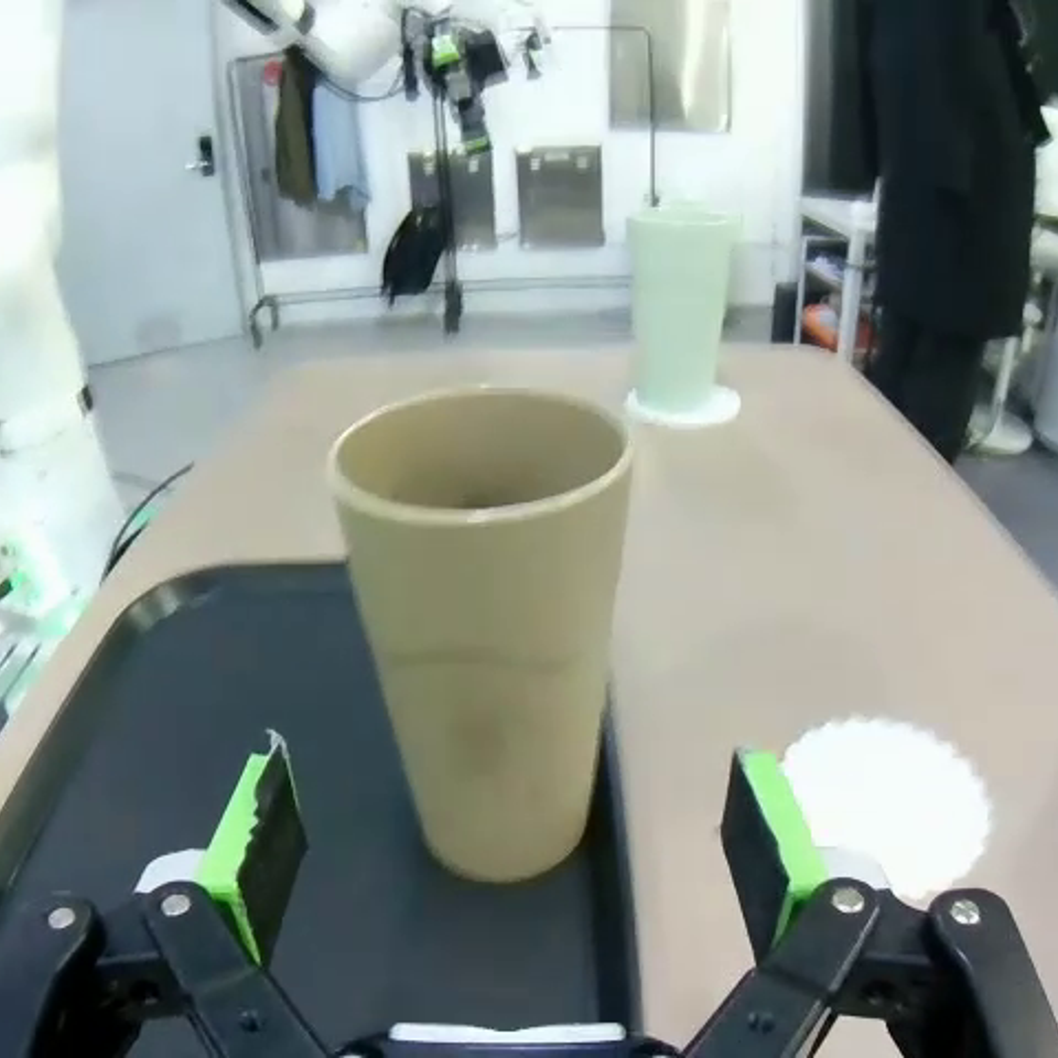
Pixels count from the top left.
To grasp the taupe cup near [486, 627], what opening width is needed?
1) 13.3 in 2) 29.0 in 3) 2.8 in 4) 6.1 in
3
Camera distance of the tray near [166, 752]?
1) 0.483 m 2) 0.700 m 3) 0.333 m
3
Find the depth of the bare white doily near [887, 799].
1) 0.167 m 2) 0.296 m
2
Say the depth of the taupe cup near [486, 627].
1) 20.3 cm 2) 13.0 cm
1
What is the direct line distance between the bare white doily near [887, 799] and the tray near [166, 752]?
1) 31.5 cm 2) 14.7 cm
1
